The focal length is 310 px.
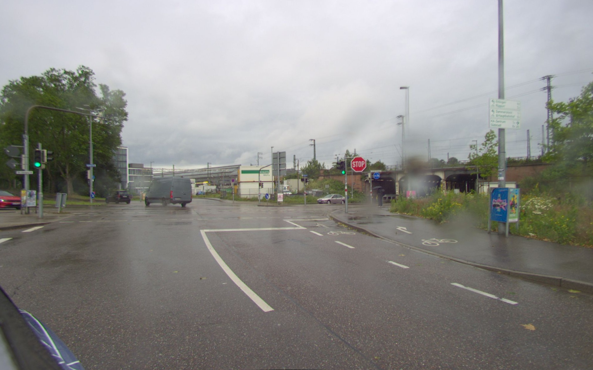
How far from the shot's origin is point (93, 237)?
29.1 feet

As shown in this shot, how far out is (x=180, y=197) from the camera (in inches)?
1022

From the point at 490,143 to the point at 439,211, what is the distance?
48.7 feet

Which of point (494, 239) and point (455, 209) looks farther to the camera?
point (455, 209)

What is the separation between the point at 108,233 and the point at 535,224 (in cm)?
1250

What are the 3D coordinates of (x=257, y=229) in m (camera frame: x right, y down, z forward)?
(-1.17, 1.54, 10.56)

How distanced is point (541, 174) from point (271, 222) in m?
40.2

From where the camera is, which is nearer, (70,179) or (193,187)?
(193,187)

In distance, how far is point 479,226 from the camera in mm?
9522

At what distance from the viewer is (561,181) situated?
35.7 m

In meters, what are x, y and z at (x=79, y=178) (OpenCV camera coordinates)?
(-35.66, -0.90, 51.72)

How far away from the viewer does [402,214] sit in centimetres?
1557

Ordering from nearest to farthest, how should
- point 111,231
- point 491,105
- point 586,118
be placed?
point 491,105 → point 111,231 → point 586,118

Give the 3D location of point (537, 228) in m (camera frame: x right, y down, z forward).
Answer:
(6.26, 1.11, 7.86)

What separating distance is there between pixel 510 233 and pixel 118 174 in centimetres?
6229

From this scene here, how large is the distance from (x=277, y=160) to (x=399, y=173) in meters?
29.7

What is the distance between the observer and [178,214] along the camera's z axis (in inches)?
1019

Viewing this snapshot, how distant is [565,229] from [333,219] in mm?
8692

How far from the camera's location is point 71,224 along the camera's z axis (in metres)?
12.4

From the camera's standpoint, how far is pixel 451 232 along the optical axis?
36.1 feet

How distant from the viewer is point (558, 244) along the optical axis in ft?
22.7

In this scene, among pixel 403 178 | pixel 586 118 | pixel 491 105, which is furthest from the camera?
pixel 403 178

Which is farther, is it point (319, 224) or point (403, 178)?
point (403, 178)
